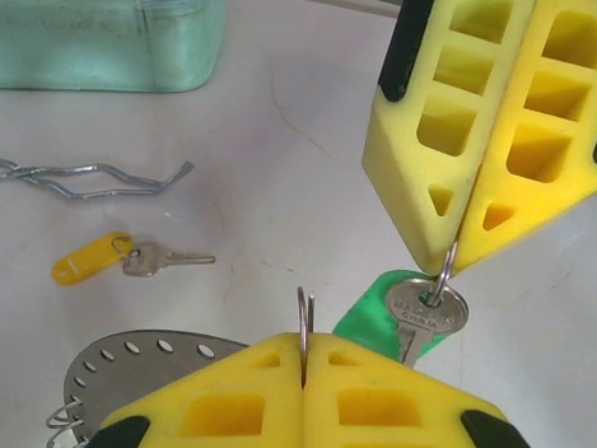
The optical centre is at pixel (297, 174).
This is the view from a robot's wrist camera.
Estimate the yellow-tagged key's position minus the fingertip point, component-wise along the camera axes x right, y down, z forward, in centimetres.
=> (-12.3, 1.5, 20.1)
Express the mint green pouch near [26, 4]'s location in a fingertip-centered frame whose axes match the camera (x right, y down, z forward). Units: centimetres.
=> (-22.2, -17.4, 31.0)
